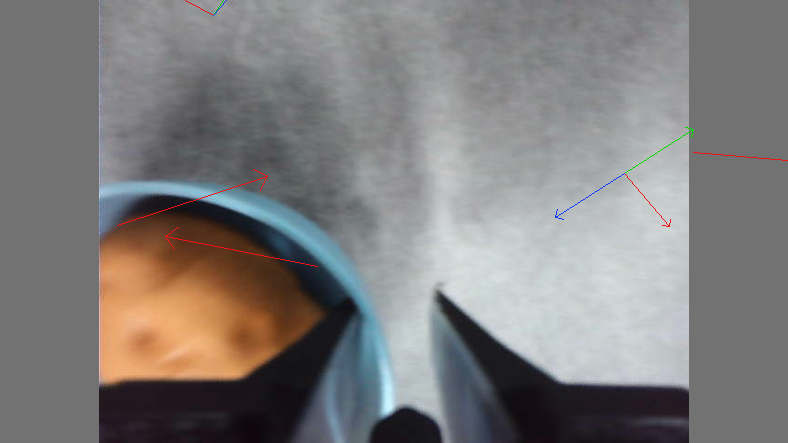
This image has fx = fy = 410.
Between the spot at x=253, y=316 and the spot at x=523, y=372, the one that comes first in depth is the spot at x=523, y=372.
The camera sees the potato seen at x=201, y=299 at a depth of 13 cm.
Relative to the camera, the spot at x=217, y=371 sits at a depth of 13 cm.
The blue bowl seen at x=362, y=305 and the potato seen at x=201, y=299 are 5 cm apart.
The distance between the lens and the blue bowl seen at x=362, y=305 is 12 cm.
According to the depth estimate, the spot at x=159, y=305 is 13 cm from the camera.
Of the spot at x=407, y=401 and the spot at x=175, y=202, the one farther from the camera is the spot at x=407, y=401.
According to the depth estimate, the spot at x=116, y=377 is 13 cm from the camera.
